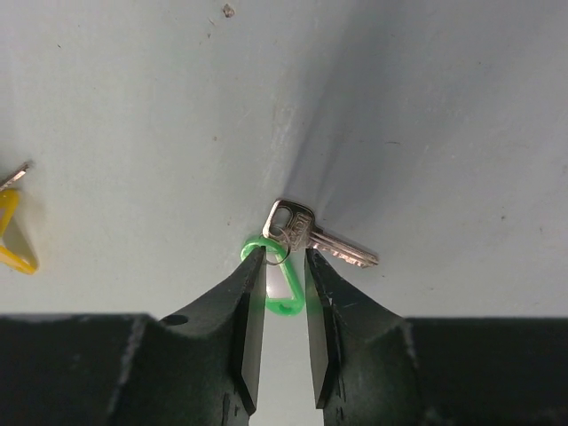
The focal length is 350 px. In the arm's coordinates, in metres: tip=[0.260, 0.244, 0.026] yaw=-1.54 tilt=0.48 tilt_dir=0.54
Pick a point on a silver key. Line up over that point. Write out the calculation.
Silver key: at (298, 231)
Spot straight below the gripper: (292, 239)
Offset right in the picture ≈ 0.003 m
Offset up in the picture ≈ 0.005 m
Picture right, in the arm's axes = (cos(yaw), sin(yaw)) = (cos(-1.54), sin(-1.54)) = (0.031, -1.000)
Picture up, in the arm's axes = (-sin(yaw), cos(yaw)) = (1.000, 0.031)
Move = offset right · picture right + offset up · picture up = 0.003 · (0.031, -1.000) + 0.005 · (1.000, 0.031) = (0.005, -0.003) m
Goal = tip + move = (0.260, 0.244) + (0.005, -0.003) = (0.265, 0.241) m
Distance to move = √(0.005² + (-0.003)²) = 0.006 m
Lined up to begin with (within 0.02 m)? 0.006 < 0.02, so yes
